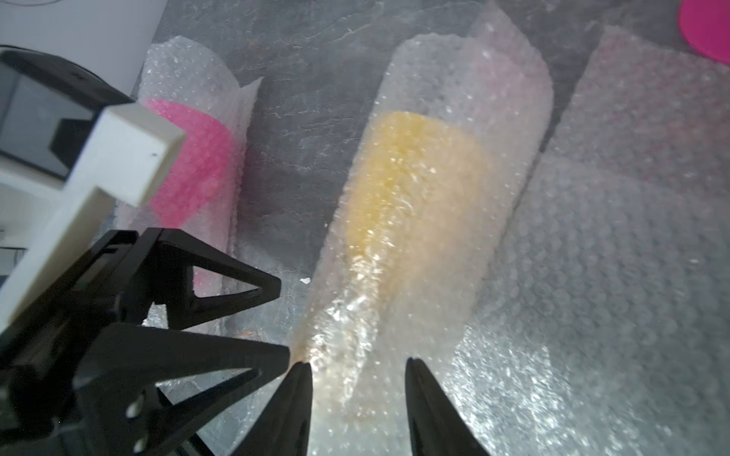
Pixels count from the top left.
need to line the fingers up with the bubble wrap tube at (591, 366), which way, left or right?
right
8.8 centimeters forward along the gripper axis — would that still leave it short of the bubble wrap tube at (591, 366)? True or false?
false
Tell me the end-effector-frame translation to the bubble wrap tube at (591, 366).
right by 13.9 centimeters / down by 5.0 centimeters / forward by 4.1 centimeters
